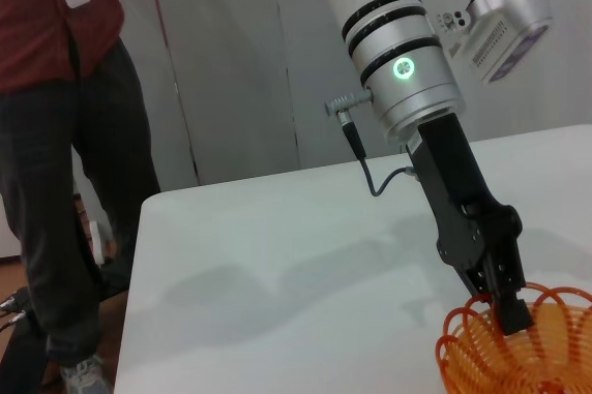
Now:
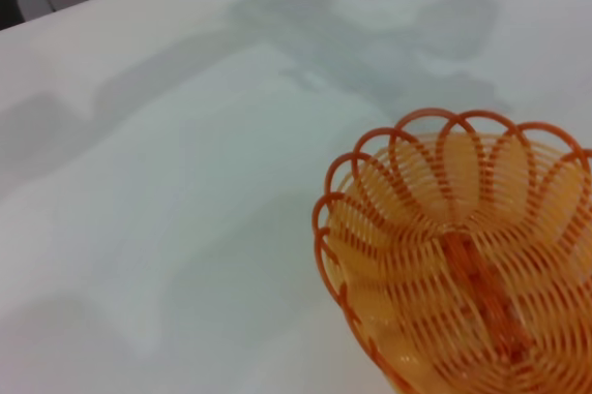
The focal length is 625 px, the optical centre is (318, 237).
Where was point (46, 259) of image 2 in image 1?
[207, 391]
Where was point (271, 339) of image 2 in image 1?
out of view
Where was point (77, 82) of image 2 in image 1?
[243, 243]
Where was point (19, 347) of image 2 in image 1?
out of view
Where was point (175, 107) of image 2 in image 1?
[323, 279]
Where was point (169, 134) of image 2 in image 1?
[316, 302]
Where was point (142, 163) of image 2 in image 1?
[292, 323]
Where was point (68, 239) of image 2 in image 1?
[227, 377]
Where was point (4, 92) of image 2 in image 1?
[183, 241]
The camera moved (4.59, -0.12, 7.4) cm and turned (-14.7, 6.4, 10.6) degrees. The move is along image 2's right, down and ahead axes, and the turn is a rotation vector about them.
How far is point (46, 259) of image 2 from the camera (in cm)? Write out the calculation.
In image 1: (207, 391)
Lens distortion: small
Without the rotation = (207, 391) rotated by (14.7, -6.4, -10.6) degrees = (154, 254)
Parallax in x = 154 - 46 = 108 px
Pixels from centre = 154 - 318 = -164 px
Depth = (focal length × move right - pixels from centre × move ahead) / parallax = (625 × 4.59 - (-164) × 7.4) / 108 = (2868.75 - (-1213.6)) / 108 = 4082.35 / 108 = 37.8 cm
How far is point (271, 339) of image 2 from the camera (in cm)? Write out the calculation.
In image 1: out of view, so can't triangulate
Depth by eye ≈ 31.5 cm
